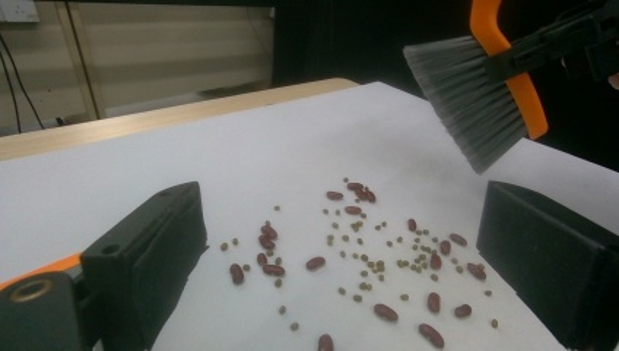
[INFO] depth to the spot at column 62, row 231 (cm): 23.9
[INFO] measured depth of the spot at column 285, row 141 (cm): 40.0
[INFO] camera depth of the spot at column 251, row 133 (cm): 40.3
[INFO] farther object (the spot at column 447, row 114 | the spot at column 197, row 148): spot at column 197, row 148
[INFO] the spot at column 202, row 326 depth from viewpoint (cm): 19.2
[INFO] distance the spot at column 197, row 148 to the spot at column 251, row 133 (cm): 7.3
